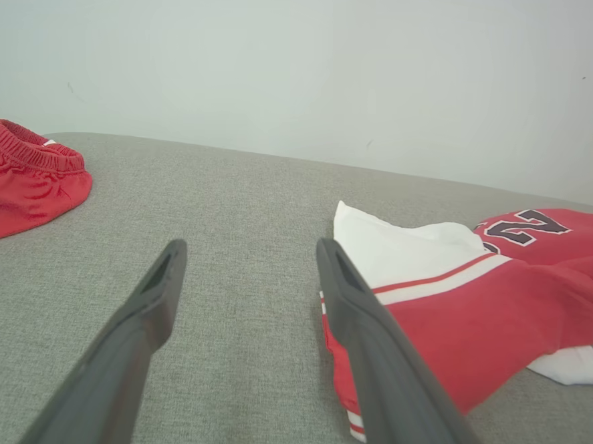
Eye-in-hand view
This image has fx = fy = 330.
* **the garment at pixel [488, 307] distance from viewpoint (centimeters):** 23.5
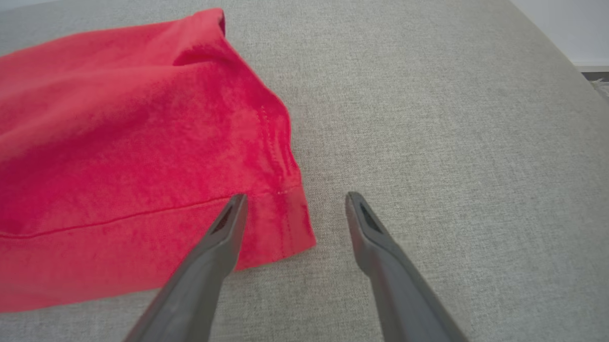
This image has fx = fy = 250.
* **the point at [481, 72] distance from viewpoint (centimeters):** 20.4
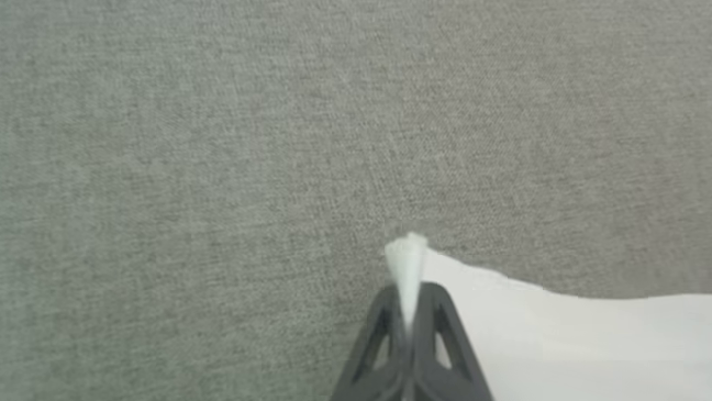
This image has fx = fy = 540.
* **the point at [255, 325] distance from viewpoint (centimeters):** 12.2
